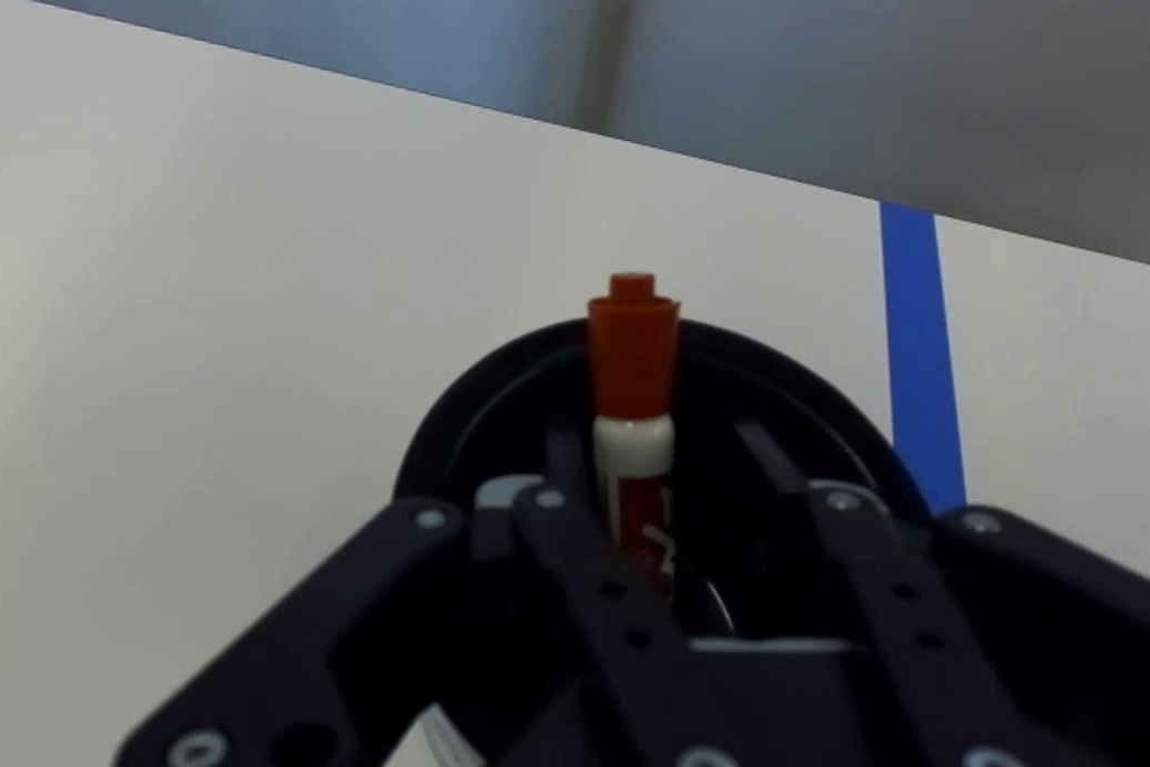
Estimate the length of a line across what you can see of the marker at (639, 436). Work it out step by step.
Real size ≈ 1.6 cm
Edges: (593, 436), (673, 436)
Apparent size = 673 - 593 = 80 px
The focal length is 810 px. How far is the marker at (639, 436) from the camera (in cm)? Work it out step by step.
Depth = focal length × real size / apparent size = 810 × 1.6 / 80 = 16.2 cm
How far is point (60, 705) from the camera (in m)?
0.208
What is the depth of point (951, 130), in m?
1.026
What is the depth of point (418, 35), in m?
1.101
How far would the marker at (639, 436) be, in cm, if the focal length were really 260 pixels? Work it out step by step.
Depth = focal length × real size / apparent size = 260 × 1.6 / 80 = 5.2 cm
